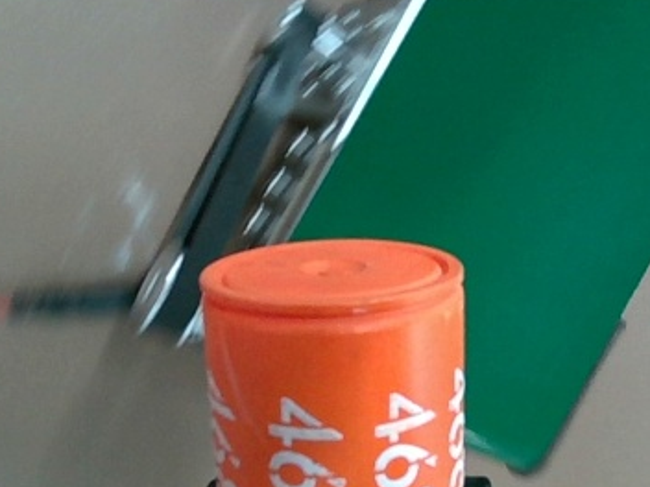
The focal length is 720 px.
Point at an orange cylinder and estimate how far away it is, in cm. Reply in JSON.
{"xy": [335, 338], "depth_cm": 10.4}
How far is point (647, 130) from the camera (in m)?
0.285
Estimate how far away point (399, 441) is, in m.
0.112
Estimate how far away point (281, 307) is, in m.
0.104
